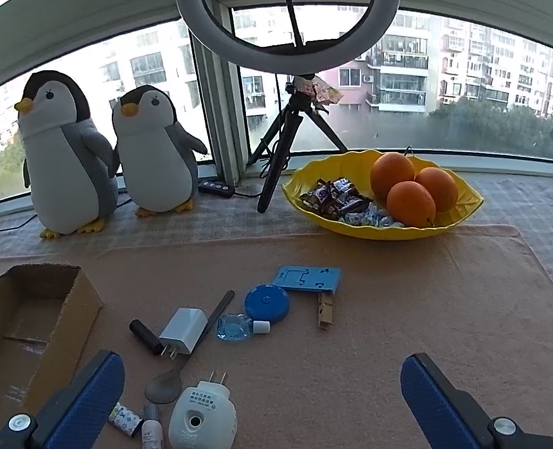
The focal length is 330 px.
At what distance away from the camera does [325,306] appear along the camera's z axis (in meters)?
0.348

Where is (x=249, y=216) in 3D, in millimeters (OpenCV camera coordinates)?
(-42, -13, 515)

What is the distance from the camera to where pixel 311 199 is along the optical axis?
1.556 feet

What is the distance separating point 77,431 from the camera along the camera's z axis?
0.064m

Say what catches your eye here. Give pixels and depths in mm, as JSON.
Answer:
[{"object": "small white bottle", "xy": [155, 448], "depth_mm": 224}, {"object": "patterned tube", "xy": [125, 420], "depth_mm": 251}, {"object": "metal spoon", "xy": [186, 357], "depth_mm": 320}, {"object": "blue round tape measure", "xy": [266, 302], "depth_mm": 357}, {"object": "box", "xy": [82, 315], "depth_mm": 336}, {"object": "black cylinder", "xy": [146, 337], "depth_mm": 326}]

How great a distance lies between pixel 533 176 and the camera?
0.593 meters

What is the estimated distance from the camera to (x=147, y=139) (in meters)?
0.466

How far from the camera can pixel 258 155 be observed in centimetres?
58.0

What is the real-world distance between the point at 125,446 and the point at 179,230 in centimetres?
33.3

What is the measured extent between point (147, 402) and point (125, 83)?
0.520 m

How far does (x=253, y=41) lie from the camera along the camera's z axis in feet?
1.597

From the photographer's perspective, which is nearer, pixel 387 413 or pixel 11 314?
pixel 387 413

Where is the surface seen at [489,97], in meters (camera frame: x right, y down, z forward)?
(0.440, -0.274, 0.540)

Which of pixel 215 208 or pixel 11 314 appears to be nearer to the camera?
pixel 11 314

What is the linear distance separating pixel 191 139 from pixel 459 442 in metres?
0.512

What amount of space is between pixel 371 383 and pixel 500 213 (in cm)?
41.2

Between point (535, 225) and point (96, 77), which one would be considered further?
point (96, 77)

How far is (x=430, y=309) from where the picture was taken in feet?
1.130
